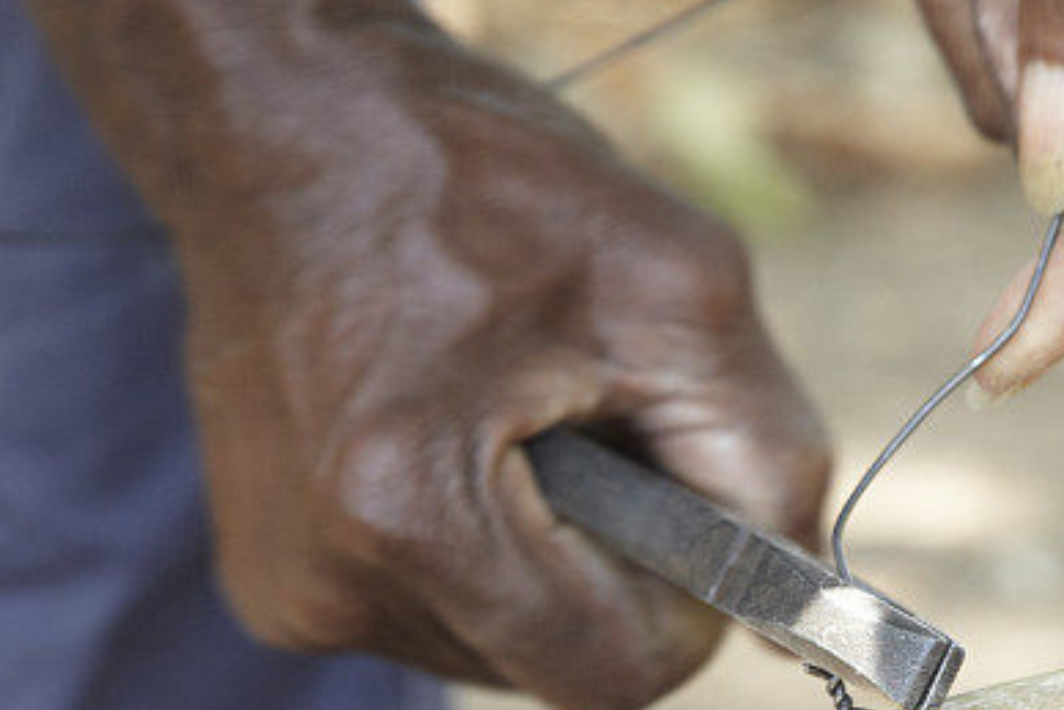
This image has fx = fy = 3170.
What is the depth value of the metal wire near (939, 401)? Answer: 426 mm
